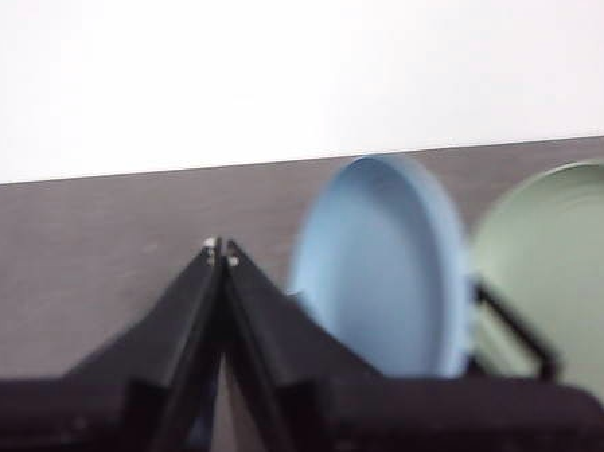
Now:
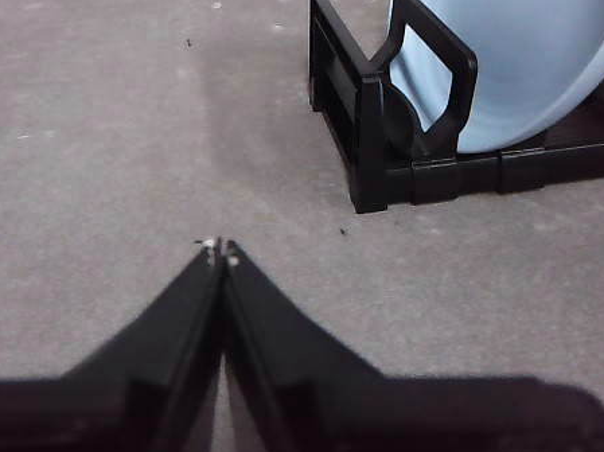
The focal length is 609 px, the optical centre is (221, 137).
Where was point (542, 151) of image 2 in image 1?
hidden
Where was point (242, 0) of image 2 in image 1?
[174, 239]
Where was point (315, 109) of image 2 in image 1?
hidden
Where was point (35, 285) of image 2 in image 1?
out of view
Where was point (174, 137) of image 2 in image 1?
hidden
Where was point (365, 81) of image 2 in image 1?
hidden
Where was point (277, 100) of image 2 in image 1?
hidden
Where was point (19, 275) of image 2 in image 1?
out of view
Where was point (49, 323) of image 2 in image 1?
out of view
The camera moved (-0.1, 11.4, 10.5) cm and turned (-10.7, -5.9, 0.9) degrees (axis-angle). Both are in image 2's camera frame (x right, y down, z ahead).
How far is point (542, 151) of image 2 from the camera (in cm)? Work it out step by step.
Match in image 1: hidden, so can't triangulate
Depth ≈ 31.3 cm
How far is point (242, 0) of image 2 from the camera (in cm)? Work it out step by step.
Match in image 1: (174, 239)
Lens distortion: small
With the camera's turn undone = (174, 239) rotated by (10.7, 5.9, -0.9) degrees = (238, 124)
Parallax in y = 124 - 0 = 124 px
Pixels from centre = 124 - 137 = -13 px
Depth = (focal length × move down - pixels from centre × move ahead) / parallax = (609 × 11.4 - (-13) × 10.5) / 124 = (6942.6 - (-136.5)) / 124 = 7079.1 / 124 = 57.1 cm
